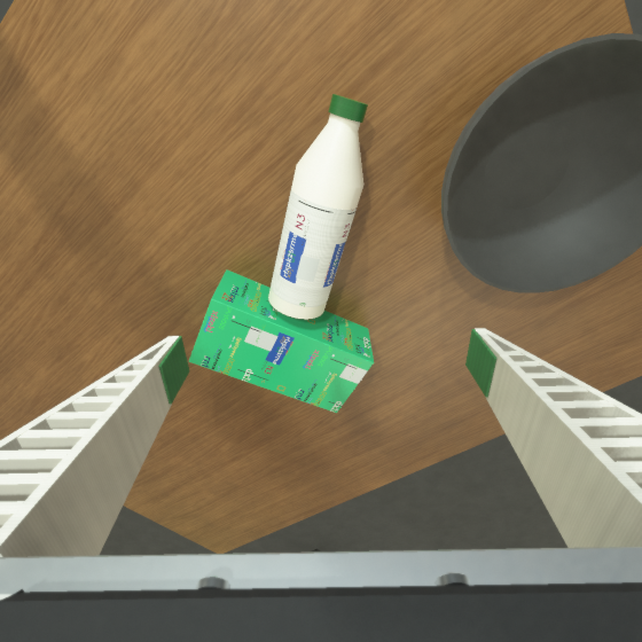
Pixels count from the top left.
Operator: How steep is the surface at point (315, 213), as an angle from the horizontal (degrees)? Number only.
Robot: 11
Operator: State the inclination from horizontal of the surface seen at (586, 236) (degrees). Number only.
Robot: 59
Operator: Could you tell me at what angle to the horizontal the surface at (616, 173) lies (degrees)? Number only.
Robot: 49
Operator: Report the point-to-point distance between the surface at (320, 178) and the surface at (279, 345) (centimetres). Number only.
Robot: 17.4
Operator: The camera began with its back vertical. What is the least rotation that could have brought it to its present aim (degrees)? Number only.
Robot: 56
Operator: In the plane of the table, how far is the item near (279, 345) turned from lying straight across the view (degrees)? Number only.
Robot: 26
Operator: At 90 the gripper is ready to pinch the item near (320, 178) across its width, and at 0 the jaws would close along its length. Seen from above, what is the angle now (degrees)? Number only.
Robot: 74
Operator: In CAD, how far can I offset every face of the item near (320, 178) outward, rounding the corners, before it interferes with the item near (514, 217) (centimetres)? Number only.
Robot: 6.7
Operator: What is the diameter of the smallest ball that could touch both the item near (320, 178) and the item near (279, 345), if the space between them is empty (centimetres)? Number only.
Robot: 0.7
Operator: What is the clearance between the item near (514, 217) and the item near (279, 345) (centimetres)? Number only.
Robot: 13.7
